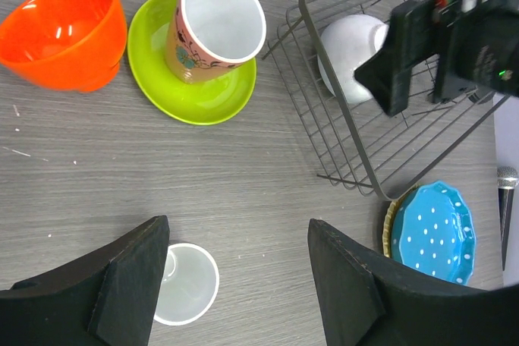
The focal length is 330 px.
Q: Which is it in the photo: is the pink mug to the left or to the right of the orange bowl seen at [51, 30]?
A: right
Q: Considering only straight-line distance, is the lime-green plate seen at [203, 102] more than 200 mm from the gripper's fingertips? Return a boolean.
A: True
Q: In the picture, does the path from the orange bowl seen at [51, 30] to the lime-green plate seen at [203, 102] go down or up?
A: down
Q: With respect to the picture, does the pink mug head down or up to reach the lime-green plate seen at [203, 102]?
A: down
